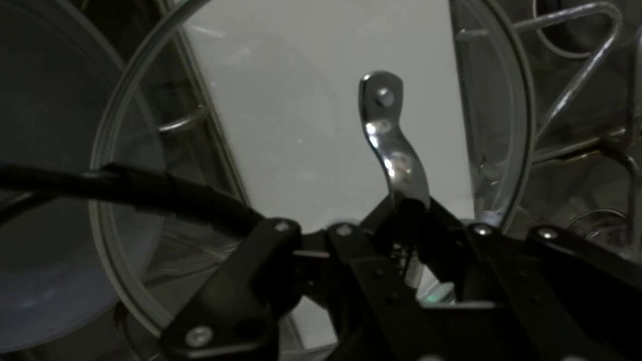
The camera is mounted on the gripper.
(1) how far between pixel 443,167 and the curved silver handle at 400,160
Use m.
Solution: 0.184 m
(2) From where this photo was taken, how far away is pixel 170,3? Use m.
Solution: 0.249 m
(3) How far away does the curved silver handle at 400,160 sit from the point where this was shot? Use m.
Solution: 0.148 m
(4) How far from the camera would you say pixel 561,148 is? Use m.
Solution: 0.326 m
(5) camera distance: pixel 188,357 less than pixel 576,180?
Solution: Yes
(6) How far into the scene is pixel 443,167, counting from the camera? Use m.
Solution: 0.319 m
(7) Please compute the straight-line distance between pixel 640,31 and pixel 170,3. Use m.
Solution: 0.326 m
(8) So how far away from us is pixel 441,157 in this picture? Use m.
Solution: 0.316 m
